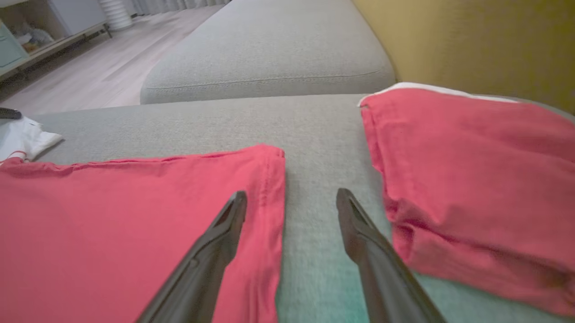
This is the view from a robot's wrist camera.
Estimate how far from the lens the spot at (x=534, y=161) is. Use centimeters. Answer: Approximately 11.9 cm.
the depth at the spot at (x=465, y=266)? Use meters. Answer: Approximately 0.111 m.
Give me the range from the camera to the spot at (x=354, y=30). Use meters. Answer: Approximately 0.507 m.
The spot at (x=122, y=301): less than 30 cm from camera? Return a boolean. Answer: True
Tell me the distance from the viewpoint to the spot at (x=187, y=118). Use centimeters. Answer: Approximately 26.1 cm.
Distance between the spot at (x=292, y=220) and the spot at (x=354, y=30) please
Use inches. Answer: Approximately 21.2 in.
